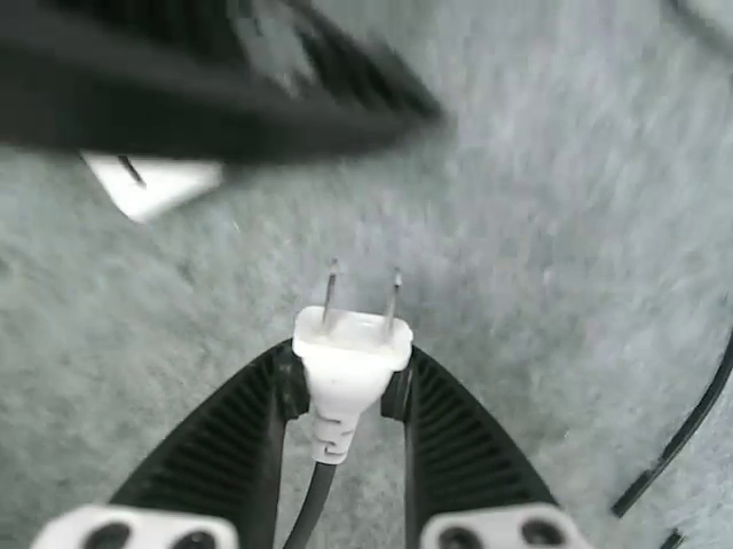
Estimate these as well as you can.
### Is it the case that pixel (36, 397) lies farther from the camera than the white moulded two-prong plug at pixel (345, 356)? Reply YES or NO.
YES

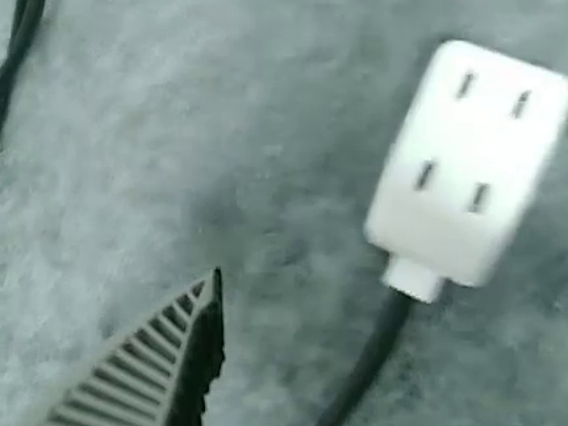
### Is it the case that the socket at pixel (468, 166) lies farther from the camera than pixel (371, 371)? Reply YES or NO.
NO

